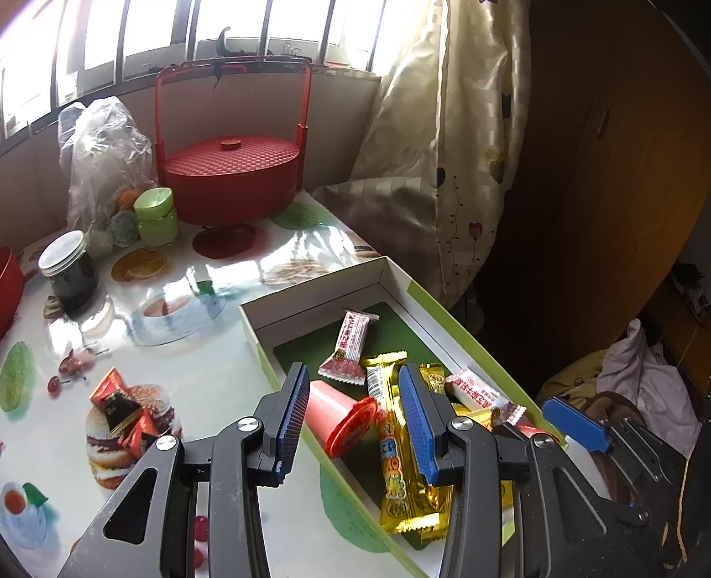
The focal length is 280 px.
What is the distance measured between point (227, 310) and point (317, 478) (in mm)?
167

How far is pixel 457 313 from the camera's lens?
0.691 meters

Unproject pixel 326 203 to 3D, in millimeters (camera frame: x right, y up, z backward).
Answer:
(-67, 197, -624)

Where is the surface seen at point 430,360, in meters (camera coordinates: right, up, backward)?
(0.066, -0.062, -0.233)

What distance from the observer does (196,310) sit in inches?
9.14

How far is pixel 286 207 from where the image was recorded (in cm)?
39.8

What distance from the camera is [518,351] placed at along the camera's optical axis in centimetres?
87.1

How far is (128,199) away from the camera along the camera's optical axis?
26.5cm

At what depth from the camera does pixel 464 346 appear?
223 mm

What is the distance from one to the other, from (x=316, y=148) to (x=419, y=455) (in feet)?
2.122

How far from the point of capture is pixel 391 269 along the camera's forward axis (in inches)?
10.70

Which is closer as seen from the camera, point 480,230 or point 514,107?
point 514,107

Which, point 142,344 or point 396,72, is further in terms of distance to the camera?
point 396,72

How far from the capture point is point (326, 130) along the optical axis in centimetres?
57.7

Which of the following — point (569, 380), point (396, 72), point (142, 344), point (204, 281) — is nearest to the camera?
point (142, 344)

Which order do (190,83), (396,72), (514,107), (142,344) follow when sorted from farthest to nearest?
(396,72)
(514,107)
(190,83)
(142,344)

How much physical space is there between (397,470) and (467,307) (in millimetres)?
637

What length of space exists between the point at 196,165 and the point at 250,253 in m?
0.154

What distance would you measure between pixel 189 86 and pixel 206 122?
86 mm

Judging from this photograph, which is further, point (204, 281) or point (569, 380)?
point (569, 380)

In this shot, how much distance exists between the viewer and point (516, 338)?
876mm

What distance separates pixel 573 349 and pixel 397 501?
885 millimetres

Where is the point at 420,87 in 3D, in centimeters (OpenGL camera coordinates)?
(15.5, 47.6, -52.4)
